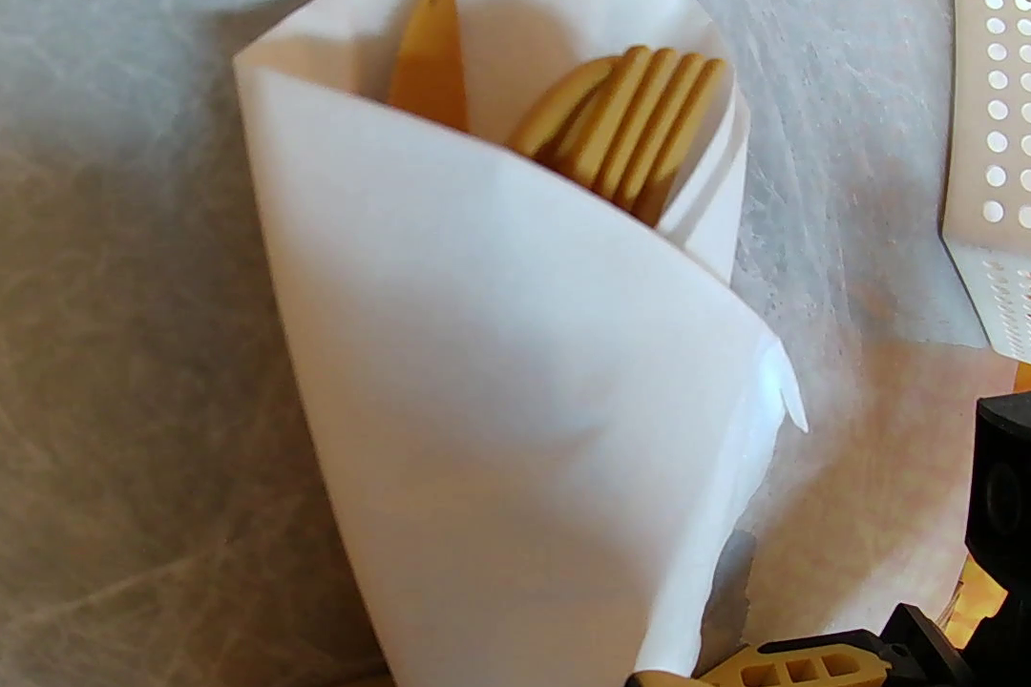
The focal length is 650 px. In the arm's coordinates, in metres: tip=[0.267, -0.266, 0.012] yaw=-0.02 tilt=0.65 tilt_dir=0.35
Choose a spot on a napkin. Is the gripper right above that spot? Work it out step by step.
Napkin: pixel (547, 401)
Going straight down, the gripper lands at: (466, 663)
Offset right in the image: about 0.002 m
Offset up in the image: about 0.046 m
Image right, in the arm's axes = (cos(yaw), sin(yaw)) = (cos(-0.02), sin(-0.02)) = (1.000, -0.020)
Image up, in the arm's axes = (-sin(yaw), cos(yaw)) = (0.020, 1.000)
Move = offset right * image right + offset up * image up = 0.002 * (1.000, -0.020) + 0.046 * (0.020, 1.000) = (0.003, 0.046) m
New position = tip + move = (0.267, -0.266) + (0.003, 0.046) = (0.270, -0.220) m
Length of the move = sqrt(0.003^2 + 0.046^2) = 0.046 m
Lined up (within 0.02 m)? 0.046 >= 0.02, so no
